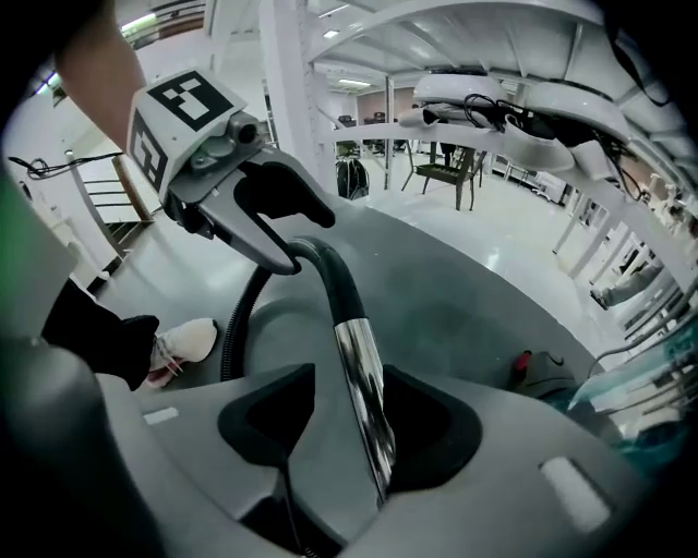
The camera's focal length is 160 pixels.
**depth check: the point at (388, 315) beyond the point at (238, 277)?**
no

**Can you tell how far the point at (293, 324) is from the camera? Reply in plain English.**
I'd say 31.9 cm.

**Range to the black flexible hose near (233, 317)? Reply in plain English.**
It's about 30.2 cm away.

**Please report the distance between the lens and the point at (501, 320). Reply in plain English.**
Somewhere near 28.1 cm.

**Depth of the point at (363, 275) from the viewer? Reply in plain English.**
39.7 cm or so.

